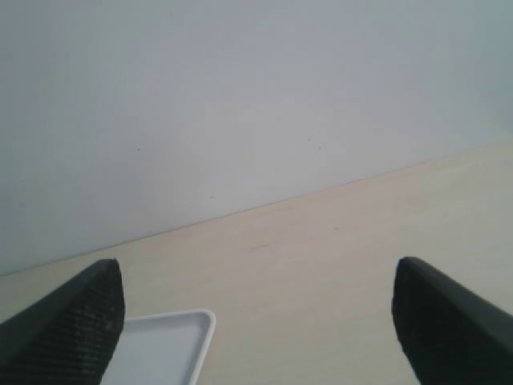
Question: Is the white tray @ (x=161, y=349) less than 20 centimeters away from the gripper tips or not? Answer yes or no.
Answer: no

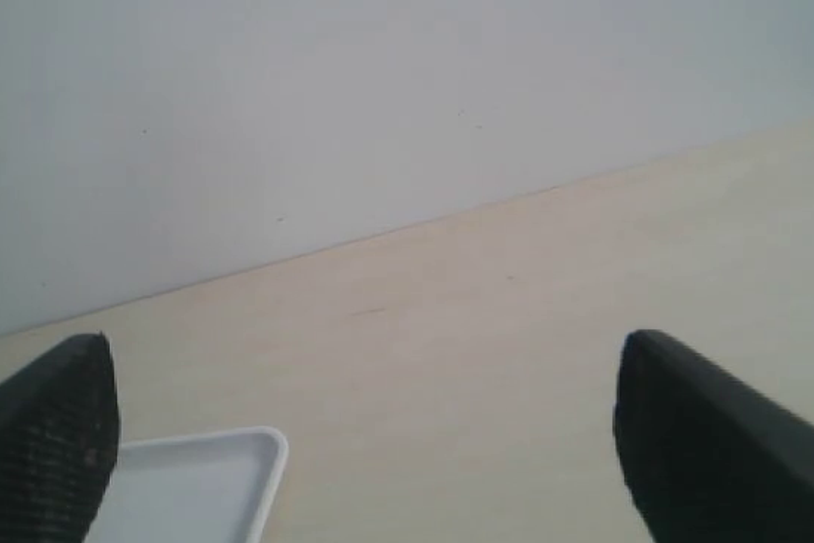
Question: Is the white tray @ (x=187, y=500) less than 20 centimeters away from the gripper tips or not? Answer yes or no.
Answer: no

